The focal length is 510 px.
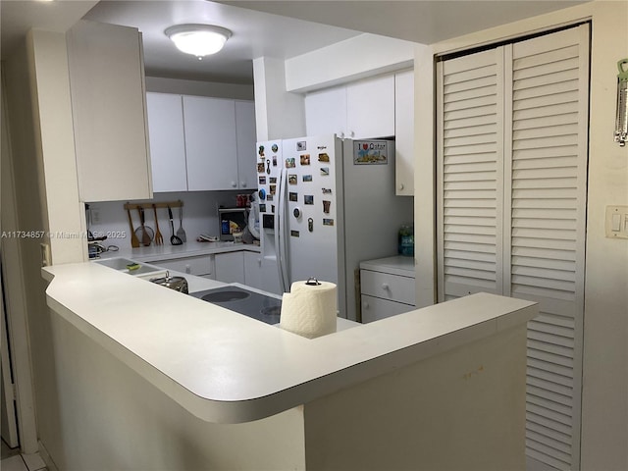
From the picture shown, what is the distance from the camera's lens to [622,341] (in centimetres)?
182

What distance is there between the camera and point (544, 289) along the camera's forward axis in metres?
2.09

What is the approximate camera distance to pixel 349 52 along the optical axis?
3441 millimetres

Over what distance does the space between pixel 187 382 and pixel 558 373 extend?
1.71 meters

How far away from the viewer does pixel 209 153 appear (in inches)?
171

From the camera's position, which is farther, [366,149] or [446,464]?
[366,149]

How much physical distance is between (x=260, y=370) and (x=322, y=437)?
16cm

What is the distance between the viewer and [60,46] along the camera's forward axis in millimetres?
2045

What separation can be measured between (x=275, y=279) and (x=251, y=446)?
2847 mm

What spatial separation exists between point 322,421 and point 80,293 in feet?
3.52

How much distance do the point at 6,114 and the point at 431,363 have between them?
7.95ft

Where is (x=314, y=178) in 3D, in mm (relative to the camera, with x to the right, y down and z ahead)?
(3, -384, 3432)

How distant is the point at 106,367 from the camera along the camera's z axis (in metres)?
1.73

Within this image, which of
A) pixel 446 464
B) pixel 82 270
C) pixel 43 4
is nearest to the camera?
pixel 446 464

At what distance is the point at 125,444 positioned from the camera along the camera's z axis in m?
1.67

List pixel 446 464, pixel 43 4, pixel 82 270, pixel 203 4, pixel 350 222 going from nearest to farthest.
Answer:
pixel 446 464 < pixel 43 4 < pixel 82 270 < pixel 203 4 < pixel 350 222

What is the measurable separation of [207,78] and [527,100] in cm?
315

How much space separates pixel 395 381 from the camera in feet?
3.37

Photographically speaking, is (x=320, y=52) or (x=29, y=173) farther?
(x=320, y=52)

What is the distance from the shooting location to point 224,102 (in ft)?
14.5

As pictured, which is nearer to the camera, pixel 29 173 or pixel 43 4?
pixel 43 4

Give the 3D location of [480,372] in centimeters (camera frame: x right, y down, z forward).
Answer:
(39, 32, 122)

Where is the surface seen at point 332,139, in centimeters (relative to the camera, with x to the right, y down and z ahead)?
(12, -61, 327)
